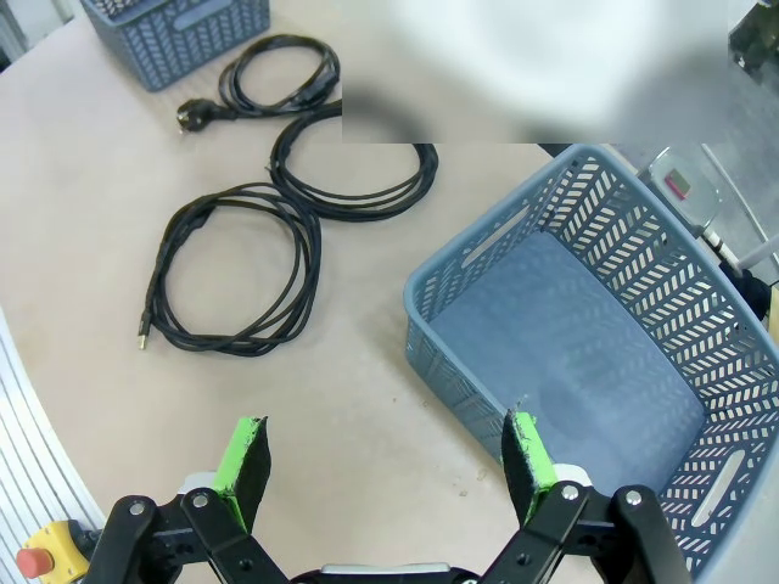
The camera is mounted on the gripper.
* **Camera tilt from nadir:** 22°
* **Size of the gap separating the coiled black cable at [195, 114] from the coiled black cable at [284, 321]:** 3.2 in
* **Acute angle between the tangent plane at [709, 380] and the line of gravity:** 2°
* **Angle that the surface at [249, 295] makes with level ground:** 0°
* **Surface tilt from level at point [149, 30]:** 85°
